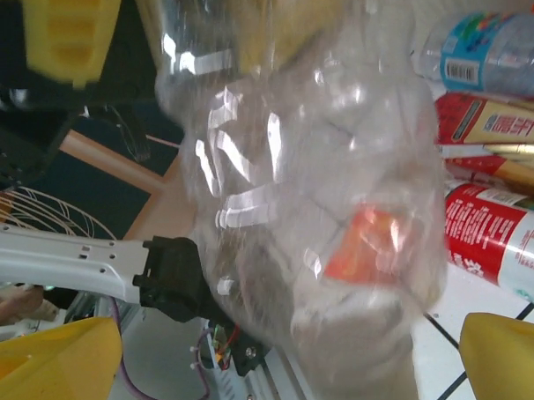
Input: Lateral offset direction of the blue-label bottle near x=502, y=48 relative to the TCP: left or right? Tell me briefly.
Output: I'm going with right.
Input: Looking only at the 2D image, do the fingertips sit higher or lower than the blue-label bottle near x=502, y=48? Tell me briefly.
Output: In the 2D image, the fingertips appear lower than the blue-label bottle near x=502, y=48.
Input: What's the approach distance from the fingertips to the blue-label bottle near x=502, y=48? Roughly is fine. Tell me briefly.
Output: About 0.23 m.
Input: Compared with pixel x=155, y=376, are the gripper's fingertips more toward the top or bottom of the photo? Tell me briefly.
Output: The gripper's fingertips are closer to the top edge than pixel x=155, y=376.
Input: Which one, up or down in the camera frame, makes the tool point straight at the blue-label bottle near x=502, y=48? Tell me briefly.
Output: Up, as the camera sees it.
